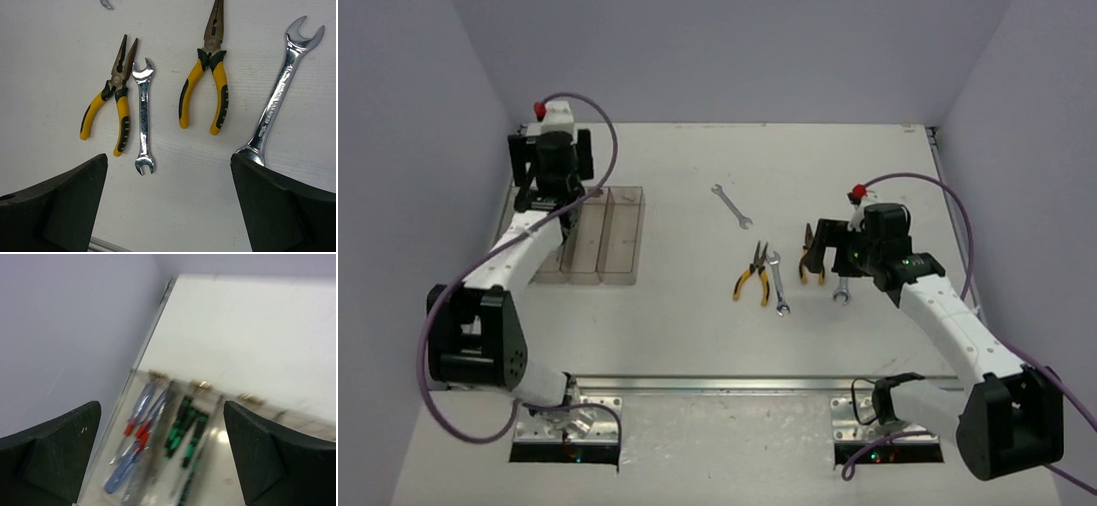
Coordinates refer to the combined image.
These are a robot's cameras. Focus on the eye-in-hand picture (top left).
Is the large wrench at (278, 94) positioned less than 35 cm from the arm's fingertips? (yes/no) yes
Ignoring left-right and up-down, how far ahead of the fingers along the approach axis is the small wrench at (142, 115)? ~116 mm
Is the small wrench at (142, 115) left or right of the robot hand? left
